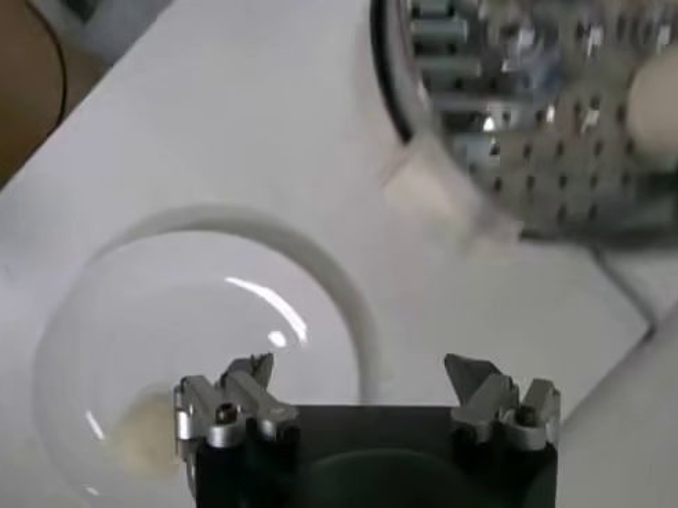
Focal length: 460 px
the steamer at [541, 140]-to-plate at [211, 318] depth gap - 13 centimeters.
the surface at [586, 269] camera depth - 50 centimeters.
est. distance the surface at [354, 231] to the surface at [312, 443] - 34 centimeters.
the surface at [303, 105] observed depth - 45 centimeters.
the surface at [312, 443] distance from lens - 14 centimeters.
the surface at [569, 66] camera depth - 32 centimeters.
the surface at [73, 347] range from camera - 44 centimeters.
estimated depth of the surface at [354, 231] - 47 centimeters.
